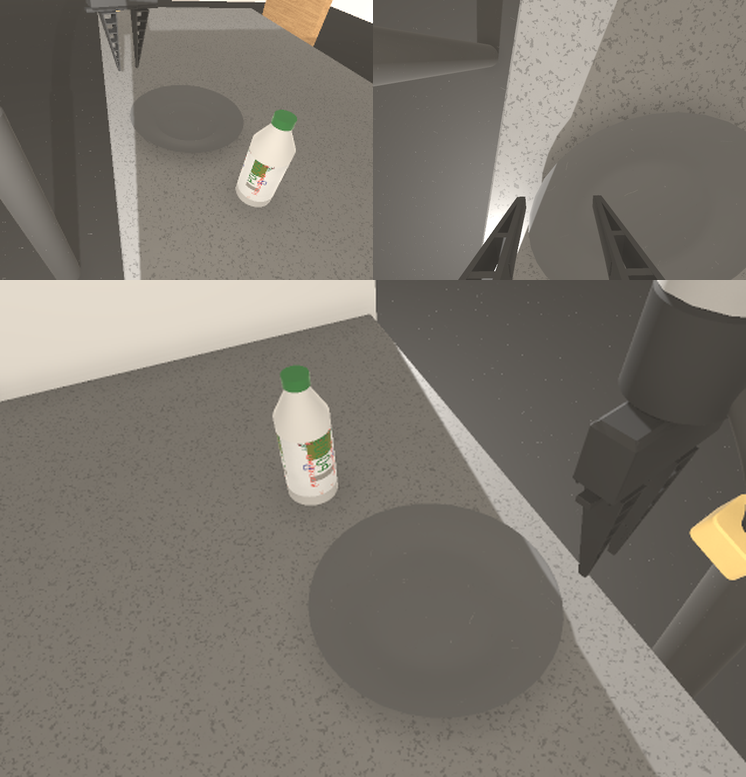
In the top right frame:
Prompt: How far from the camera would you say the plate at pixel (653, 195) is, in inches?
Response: about 8.8 inches

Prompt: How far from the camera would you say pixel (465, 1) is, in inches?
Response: about 33.1 inches

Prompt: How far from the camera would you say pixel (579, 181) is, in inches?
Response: about 8.2 inches

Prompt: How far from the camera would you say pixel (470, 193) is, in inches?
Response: about 46.0 inches

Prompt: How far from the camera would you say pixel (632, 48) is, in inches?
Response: about 6.9 inches

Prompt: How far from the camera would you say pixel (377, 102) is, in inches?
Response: about 38.6 inches

